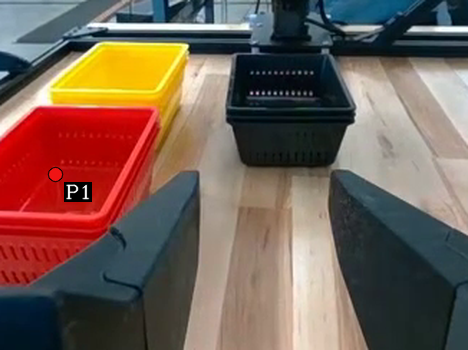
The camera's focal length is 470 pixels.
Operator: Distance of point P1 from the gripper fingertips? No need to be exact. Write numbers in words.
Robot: thirteen inches
